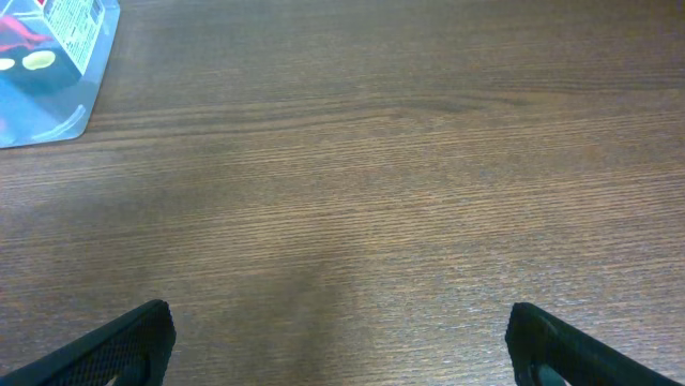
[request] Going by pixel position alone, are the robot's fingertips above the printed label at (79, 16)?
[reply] No.
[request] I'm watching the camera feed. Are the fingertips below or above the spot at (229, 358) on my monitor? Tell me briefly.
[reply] In the photo, the fingertips are above the spot at (229, 358).
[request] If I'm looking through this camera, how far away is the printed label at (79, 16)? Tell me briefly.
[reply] Around 0.250 m.
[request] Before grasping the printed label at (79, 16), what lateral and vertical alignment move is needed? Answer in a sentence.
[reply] The offset is 0.190 m to the left and 0.083 m up.
